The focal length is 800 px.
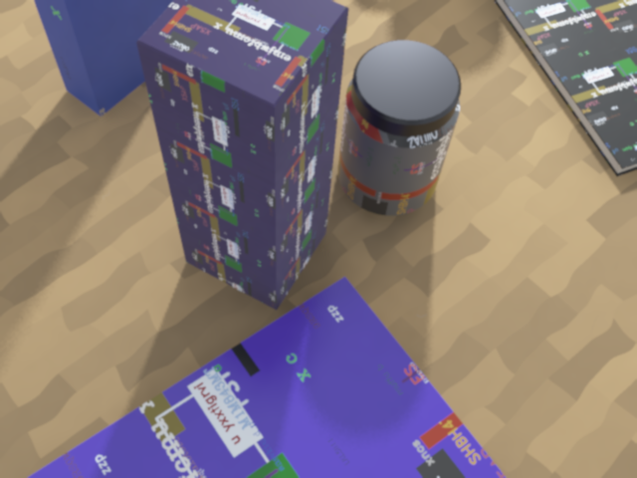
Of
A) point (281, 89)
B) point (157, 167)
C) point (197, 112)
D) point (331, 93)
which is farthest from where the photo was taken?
point (157, 167)

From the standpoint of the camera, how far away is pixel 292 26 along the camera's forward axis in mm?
343

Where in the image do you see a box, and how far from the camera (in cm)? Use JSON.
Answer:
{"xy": [248, 131], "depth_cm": 34.8}

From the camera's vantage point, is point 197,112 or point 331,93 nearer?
point 197,112

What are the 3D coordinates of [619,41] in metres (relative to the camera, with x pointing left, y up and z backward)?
(-0.229, 0.150, -0.608)

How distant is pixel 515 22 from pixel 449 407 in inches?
12.59

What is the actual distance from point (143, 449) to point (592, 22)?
0.45 metres

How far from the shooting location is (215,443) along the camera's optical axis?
1.466 feet

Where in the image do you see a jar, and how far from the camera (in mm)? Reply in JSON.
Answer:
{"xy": [397, 126], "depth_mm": 451}

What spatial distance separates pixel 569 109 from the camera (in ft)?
1.93

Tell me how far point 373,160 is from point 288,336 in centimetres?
11.7

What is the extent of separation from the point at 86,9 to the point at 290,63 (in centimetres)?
21.3

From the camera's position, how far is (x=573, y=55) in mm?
599

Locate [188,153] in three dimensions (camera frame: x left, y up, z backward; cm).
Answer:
(6.4, 4.2, -39.3)

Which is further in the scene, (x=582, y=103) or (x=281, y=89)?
(x=582, y=103)

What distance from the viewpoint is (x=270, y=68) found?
33.2 centimetres

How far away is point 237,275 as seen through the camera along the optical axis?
486mm

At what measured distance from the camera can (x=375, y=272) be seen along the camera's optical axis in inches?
20.30

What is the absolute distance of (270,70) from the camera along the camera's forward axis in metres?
0.33
